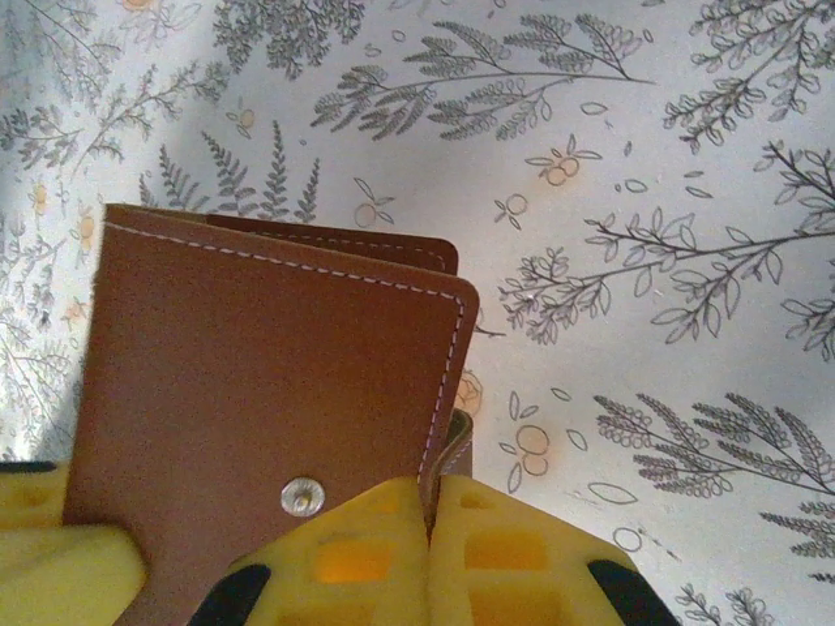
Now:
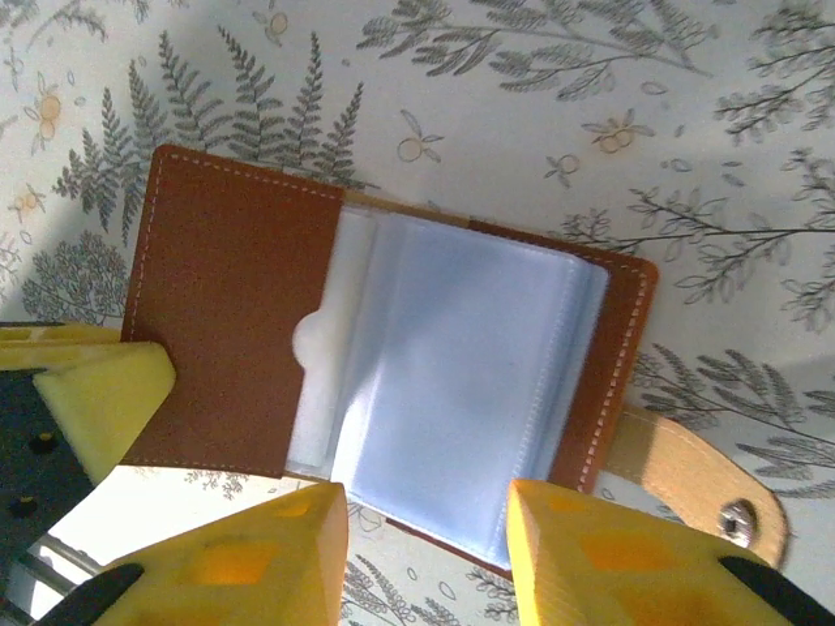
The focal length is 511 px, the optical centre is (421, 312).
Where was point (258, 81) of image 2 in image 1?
[235, 174]
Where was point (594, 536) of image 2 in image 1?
on the gripper
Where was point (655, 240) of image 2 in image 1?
[621, 273]
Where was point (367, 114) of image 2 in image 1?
[325, 187]
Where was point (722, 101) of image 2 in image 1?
[670, 106]
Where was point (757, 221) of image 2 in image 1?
[735, 234]
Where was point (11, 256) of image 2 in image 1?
[64, 361]
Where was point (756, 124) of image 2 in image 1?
[713, 125]
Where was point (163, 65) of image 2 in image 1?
[163, 174]
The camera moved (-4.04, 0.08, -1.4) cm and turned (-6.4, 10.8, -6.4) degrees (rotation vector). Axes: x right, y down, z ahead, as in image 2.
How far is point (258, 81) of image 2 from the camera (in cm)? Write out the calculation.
In image 1: (235, 174)
Lens distortion: small
Corrected for the turn = (235, 174) rotated by (6.4, -10.8, 6.4) degrees = (129, 65)
Parallax in x = 129 - 258 = -129 px
Pixels from centre = 129 - 421 = -292 px
Depth = (focal length * move right - pixels from centre * move ahead) / parallax = (511 * (-4.04) - (-292) * (-1.4)) / (-129) = (-2064.44 - 408.8) / (-129) = -2473.24 / (-129) = 19.2 cm
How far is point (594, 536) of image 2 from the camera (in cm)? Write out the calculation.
In image 1: it moves with the camera, so can't triangulate
Depth ~ 7.1 cm
